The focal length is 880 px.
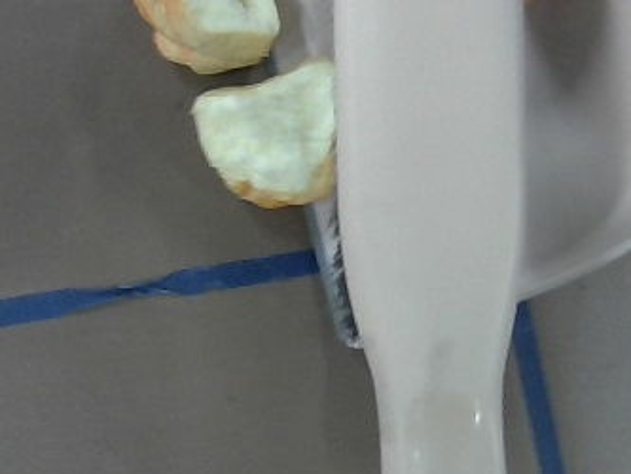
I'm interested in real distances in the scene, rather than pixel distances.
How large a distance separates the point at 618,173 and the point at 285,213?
13.0cm

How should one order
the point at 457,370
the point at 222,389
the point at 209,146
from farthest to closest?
1. the point at 222,389
2. the point at 209,146
3. the point at 457,370

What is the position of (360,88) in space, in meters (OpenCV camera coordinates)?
(0.009, -0.029, 0.175)

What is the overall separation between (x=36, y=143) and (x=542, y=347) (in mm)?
206

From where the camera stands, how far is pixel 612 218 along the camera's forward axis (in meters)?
0.335

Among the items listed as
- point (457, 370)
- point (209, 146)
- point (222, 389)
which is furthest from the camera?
point (222, 389)

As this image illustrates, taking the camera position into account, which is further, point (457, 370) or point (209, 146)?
point (209, 146)

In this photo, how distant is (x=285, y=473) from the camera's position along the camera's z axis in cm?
32.3

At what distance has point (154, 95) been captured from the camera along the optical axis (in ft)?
1.115

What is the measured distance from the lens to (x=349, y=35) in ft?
0.587

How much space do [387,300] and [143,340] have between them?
0.177 meters

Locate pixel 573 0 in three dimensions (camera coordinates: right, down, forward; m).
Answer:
(0.102, -0.093, 0.350)

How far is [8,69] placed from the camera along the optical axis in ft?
1.102

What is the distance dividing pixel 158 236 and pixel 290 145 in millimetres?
66

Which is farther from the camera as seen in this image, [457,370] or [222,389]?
[222,389]

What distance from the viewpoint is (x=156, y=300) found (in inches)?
12.95

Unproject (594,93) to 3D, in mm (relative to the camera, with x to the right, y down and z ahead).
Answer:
(109, -56, 344)

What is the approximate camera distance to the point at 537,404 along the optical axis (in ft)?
1.103

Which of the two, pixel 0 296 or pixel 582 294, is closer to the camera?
pixel 0 296

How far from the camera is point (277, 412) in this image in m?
0.326

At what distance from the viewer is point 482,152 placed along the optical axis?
0.558 ft

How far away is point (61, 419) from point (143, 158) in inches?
3.94

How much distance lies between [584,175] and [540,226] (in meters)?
0.027
